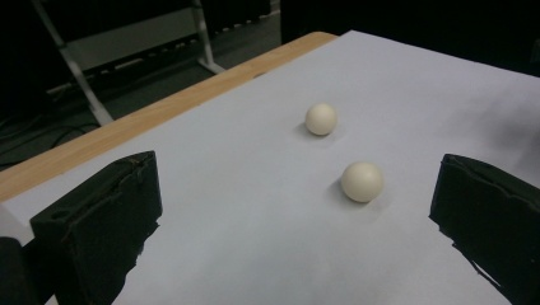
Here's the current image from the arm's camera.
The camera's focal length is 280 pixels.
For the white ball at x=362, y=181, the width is 1.5 in.
